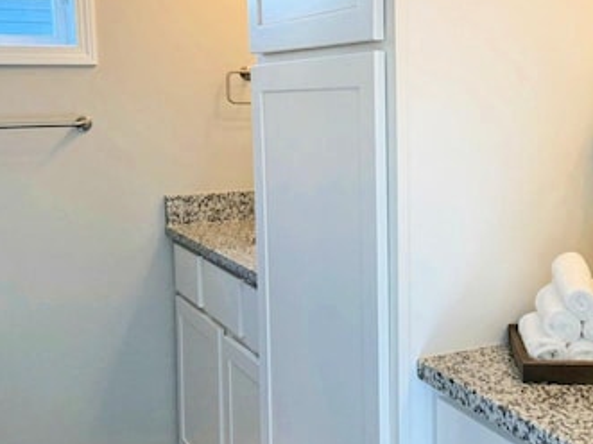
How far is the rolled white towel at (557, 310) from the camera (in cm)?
127.1
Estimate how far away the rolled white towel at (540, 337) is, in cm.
126.2
